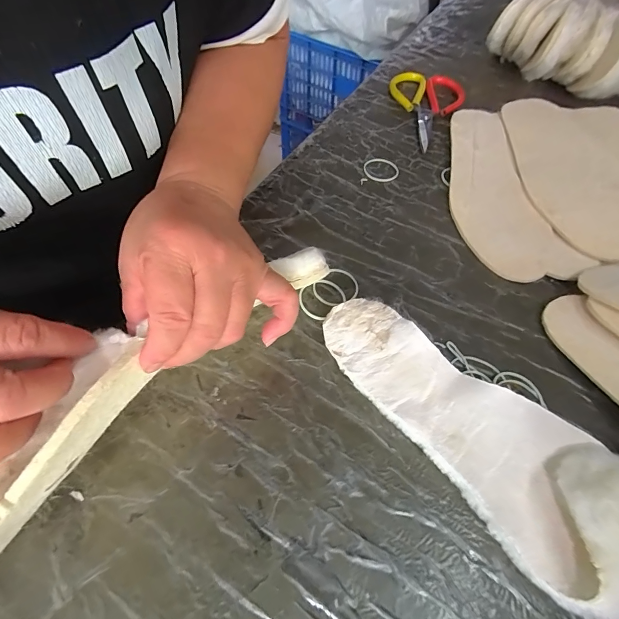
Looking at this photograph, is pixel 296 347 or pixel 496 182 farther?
pixel 496 182

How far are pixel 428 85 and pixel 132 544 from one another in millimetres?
624

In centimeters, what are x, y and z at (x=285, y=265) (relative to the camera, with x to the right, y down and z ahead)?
(-1.7, -3.2, 25.6)

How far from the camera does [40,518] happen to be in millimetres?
222

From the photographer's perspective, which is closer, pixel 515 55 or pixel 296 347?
pixel 296 347

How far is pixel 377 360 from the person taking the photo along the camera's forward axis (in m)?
0.28

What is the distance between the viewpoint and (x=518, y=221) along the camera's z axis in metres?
0.37

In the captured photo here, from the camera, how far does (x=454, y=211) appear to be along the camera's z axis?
0.38m

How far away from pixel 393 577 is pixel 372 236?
0.28 meters

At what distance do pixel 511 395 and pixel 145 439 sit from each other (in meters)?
0.26

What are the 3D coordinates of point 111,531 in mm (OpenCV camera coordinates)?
(-118, 133, 222)

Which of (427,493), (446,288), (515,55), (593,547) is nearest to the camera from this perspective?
(593,547)

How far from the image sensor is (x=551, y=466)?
0.777ft

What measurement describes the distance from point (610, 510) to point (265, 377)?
0.22 metres

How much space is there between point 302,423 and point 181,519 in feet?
0.31

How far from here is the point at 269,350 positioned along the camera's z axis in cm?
29.4

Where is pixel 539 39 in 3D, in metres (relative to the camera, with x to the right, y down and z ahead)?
(0.330, -0.387, 0.501)

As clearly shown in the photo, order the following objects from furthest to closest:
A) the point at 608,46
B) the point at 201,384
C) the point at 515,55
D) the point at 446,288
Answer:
the point at 515,55 > the point at 608,46 > the point at 446,288 > the point at 201,384

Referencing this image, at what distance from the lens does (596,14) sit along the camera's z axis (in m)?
0.48

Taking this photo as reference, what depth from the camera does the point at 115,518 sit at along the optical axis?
225mm

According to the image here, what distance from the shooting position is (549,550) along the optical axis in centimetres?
21.4

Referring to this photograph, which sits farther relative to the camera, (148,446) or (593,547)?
(148,446)

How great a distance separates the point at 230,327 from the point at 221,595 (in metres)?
0.15
